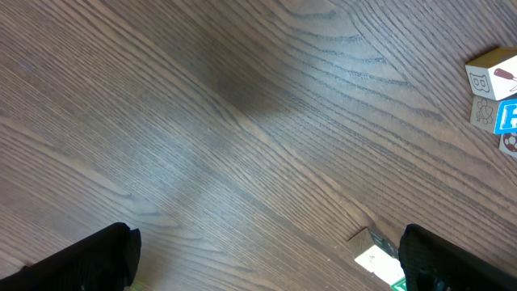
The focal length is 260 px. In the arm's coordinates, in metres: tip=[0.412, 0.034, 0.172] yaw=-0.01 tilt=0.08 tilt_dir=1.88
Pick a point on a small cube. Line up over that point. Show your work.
Small cube: pixel (493, 69)
Spot straight below the gripper: (263, 113)
Offset right in the picture ~ 0.182 m
Offset up in the picture ~ 0.048 m
Picture right, in the arm's axes = (cos(yaw), sin(yaw)) = (cos(-0.01), sin(-0.01)) = (1.000, -0.010)
Picture up, in the arm's axes = (-sin(yaw), cos(yaw)) = (0.010, 1.000)
Move = offset right * picture right + offset up * picture up = 0.182 * (1.000, -0.010) + 0.048 * (0.010, 1.000) = (0.182, 0.046) m
Goal = tip + move = (0.412, 0.034) + (0.182, 0.046) = (0.594, 0.080) m
Length of the move = sqrt(0.182**2 + 0.046**2) = 0.188 m
Already lined up (within 0.02 m)? 0.188 >= 0.02, so no
